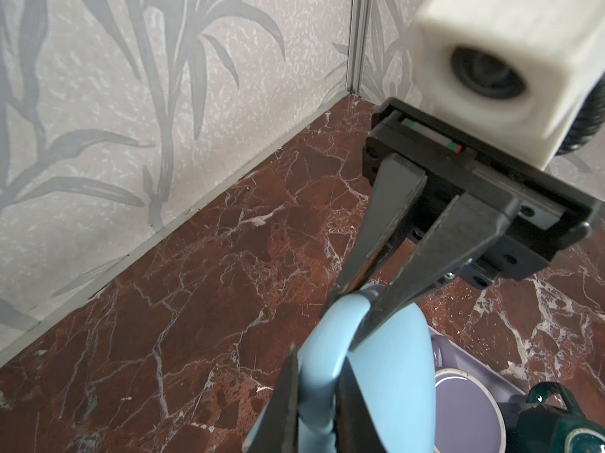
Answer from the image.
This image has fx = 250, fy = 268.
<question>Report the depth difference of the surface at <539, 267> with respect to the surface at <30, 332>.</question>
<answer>Around -28.7 centimetres.</answer>
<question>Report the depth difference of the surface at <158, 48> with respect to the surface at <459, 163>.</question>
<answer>Around 24.9 centimetres.</answer>
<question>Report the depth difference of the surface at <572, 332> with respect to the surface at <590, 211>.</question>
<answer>Around 23.8 centimetres.</answer>
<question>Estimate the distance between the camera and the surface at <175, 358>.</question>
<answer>Around 34.5 centimetres.</answer>
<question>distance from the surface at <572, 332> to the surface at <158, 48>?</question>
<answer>Around 67.3 centimetres.</answer>
